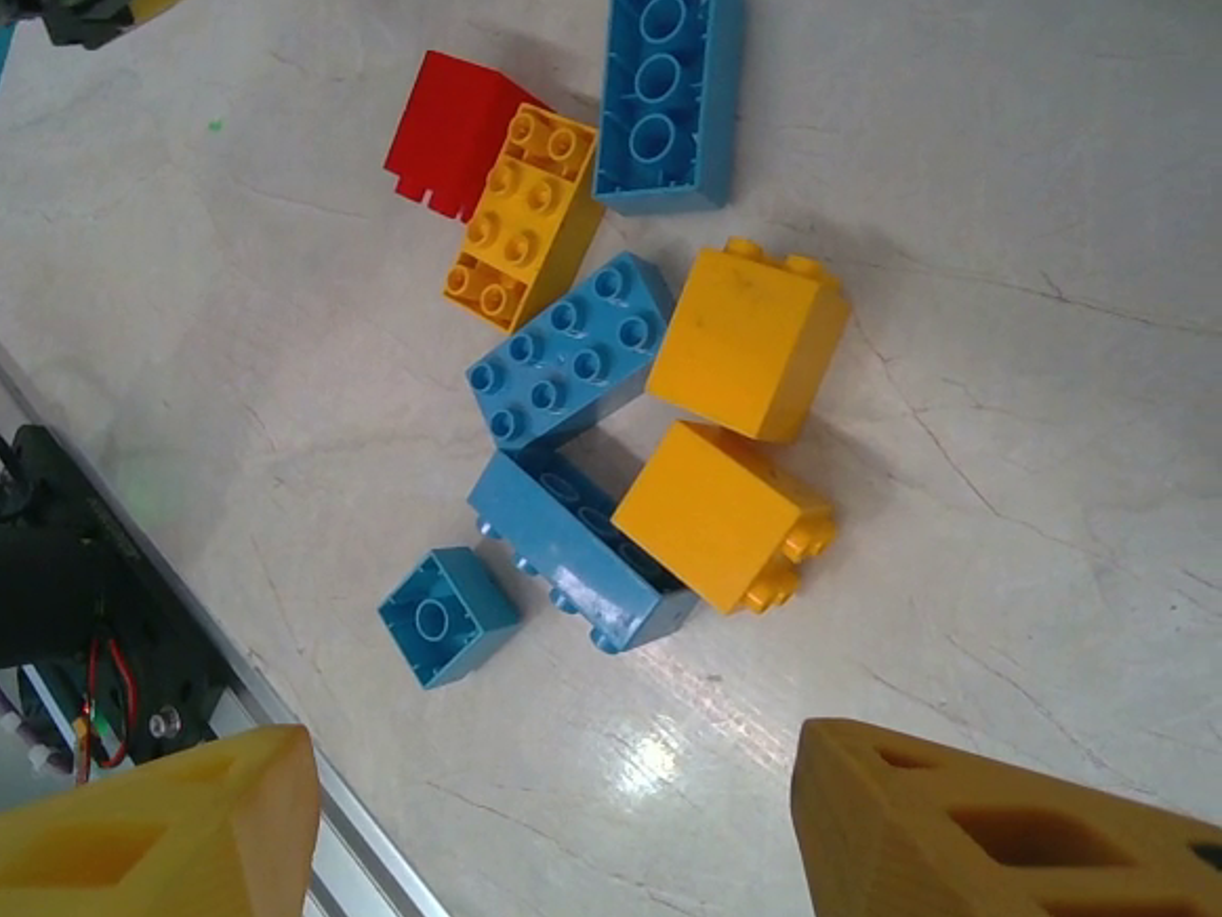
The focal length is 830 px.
Sweeping upward from the bottom border of the picture, would the yellow brick at (756, 327) be reached after the red lego at (461, 106)? Format: JSON -> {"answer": "no"}
In a y-up frame laid over the photo, is the y component of the offset vector from the yellow brick at (756, 327) toward the red lego at (461, 106) negative or positive? Format: JSON -> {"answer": "positive"}
If I poke the right side of the red lego at (461, 106), as seen in the image, does it move closer to the yellow brick at (756, 327)? Format: JSON -> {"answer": "no"}
A cursor meant for the yellow brick at (756, 327) was placed on the red lego at (461, 106) by mistake. Which direction, as seen in this photo, corrects it: left or right? Format: JSON -> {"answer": "right"}
